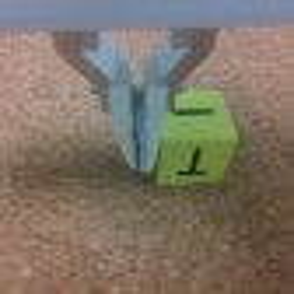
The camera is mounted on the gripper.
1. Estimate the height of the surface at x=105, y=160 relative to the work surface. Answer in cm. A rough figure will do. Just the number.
0
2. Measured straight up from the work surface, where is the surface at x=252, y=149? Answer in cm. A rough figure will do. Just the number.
0
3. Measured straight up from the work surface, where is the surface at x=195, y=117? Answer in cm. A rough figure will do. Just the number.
3
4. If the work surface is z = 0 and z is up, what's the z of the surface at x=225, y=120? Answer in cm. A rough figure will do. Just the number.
3
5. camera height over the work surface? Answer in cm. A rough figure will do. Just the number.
15
